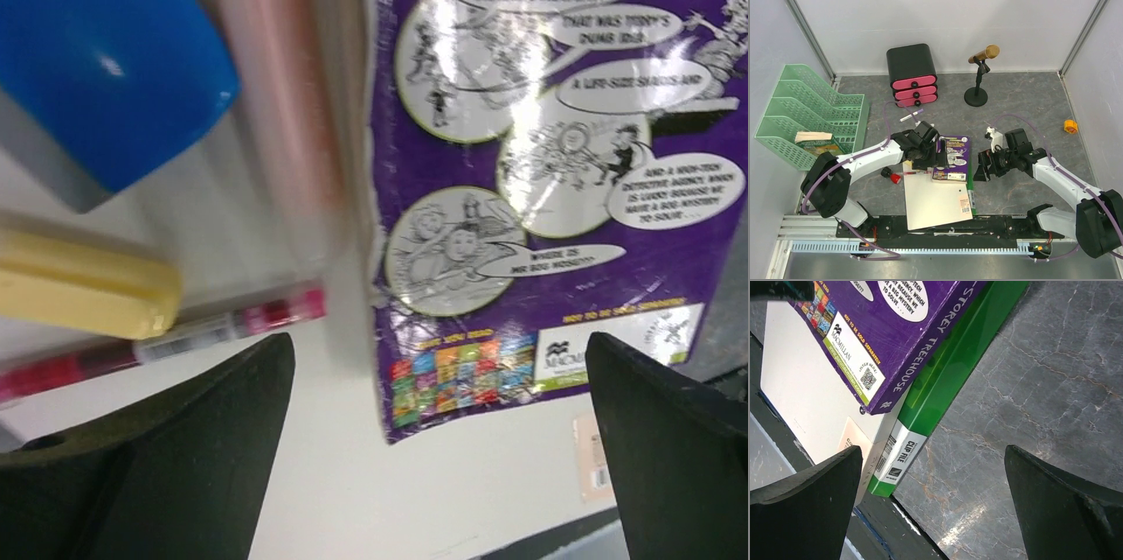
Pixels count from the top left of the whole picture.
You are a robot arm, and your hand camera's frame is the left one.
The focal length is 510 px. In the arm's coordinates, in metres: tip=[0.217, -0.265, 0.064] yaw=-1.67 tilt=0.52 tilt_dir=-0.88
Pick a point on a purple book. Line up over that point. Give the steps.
Purple book: at (562, 175)
Where the gripper would land: (426, 325)
Error right in the image ≈ 0.040 m
Error up in the image ≈ 0.044 m
Image right, in the arm's axes = (cos(yaw), sin(yaw)) = (cos(-1.67), sin(-1.67)) = (-0.099, -0.995)
Image up, in the arm's axes = (-sin(yaw), cos(yaw)) = (0.995, -0.099)
Move = error right × image right + error up × image up = 0.040 × (-0.099, -0.995) + 0.044 × (0.995, -0.099) = (0.040, -0.044) m
Target = tip + move = (0.217, -0.265) + (0.040, -0.044) = (0.257, -0.309) m
Length of the move = √(0.040² + (-0.044)²) = 0.059 m
Lined up already (within 0.02 m)? 0.059 ≥ 0.02, so no
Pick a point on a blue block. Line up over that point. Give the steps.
Blue block: at (106, 82)
Where the gripper would land: (426, 325)
Error right in the image ≈ -0.068 m
Error up in the image ≈ 0.075 m
Image right, in the arm's axes = (cos(yaw), sin(yaw)) = (cos(-1.67), sin(-1.67)) = (-0.099, -0.995)
Image up, in the arm's axes = (-sin(yaw), cos(yaw)) = (0.995, -0.099)
Move = error right × image right + error up × image up = -0.068 × (-0.099, -0.995) + 0.075 × (0.995, -0.099) = (0.081, 0.060) m
Target = tip + move = (0.217, -0.265) + (0.081, 0.060) = (0.298, -0.205) m
Length of the move = √(0.081² + 0.060²) = 0.101 m
Lined up already (within 0.02 m)? 0.101 ≥ 0.02, so no
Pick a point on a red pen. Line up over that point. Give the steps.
Red pen: at (177, 338)
Where the gripper would land: (426, 325)
Error right in the image ≈ -0.074 m
Error up in the image ≈ -0.003 m
Image right, in the arm's axes = (cos(yaw), sin(yaw)) = (cos(-1.67), sin(-1.67)) = (-0.099, -0.995)
Image up, in the arm's axes = (-sin(yaw), cos(yaw)) = (0.995, -0.099)
Move = error right × image right + error up × image up = -0.074 × (-0.099, -0.995) + (-0.003) × (0.995, -0.099) = (0.004, 0.074) m
Target = tip + move = (0.217, -0.265) + (0.004, 0.074) = (0.221, -0.191) m
Length of the move = √(0.004² + 0.074²) = 0.074 m
Lined up already (within 0.02 m)? 0.074 ≥ 0.02, so no
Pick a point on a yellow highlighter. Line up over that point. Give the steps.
Yellow highlighter: at (60, 286)
Where the gripper would land: (426, 325)
Error right in the image ≈ -0.094 m
Error up in the image ≈ 0.025 m
Image right, in the arm's axes = (cos(yaw), sin(yaw)) = (cos(-1.67), sin(-1.67)) = (-0.099, -0.995)
Image up, in the arm's axes = (-sin(yaw), cos(yaw)) = (0.995, -0.099)
Move = error right × image right + error up × image up = -0.094 × (-0.099, -0.995) + 0.025 × (0.995, -0.099) = (0.034, 0.091) m
Target = tip + move = (0.217, -0.265) + (0.034, 0.091) = (0.251, -0.174) m
Length of the move = √(0.034² + 0.091²) = 0.097 m
Lined up already (within 0.02 m)? 0.097 ≥ 0.02, so no
